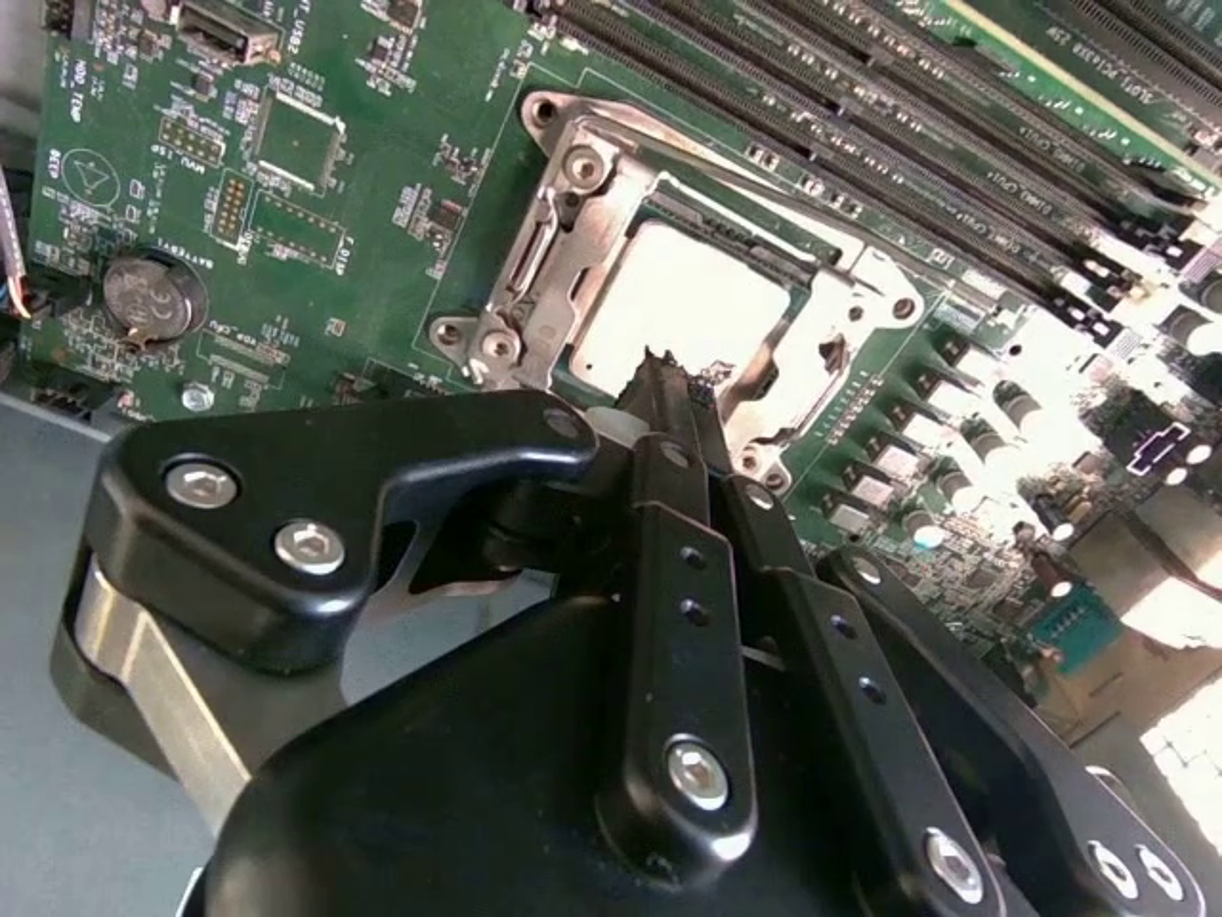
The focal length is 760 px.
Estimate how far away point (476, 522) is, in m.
0.105
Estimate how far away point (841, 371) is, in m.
0.181
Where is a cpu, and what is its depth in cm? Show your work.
Position in the image: (688, 308)
Edge pixels: (606, 288), (739, 366)
Span in the image = √((739 - 606)² + (366 - 288)²) = 154 px
Actual span ≈ 3.7 cm
Distance = focal length · actual span / span in the image = 760 · 3.7 / 154 = 18.3 cm
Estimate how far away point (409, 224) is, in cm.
17.1
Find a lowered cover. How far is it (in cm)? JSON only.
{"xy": [569, 201], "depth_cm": 16.2}
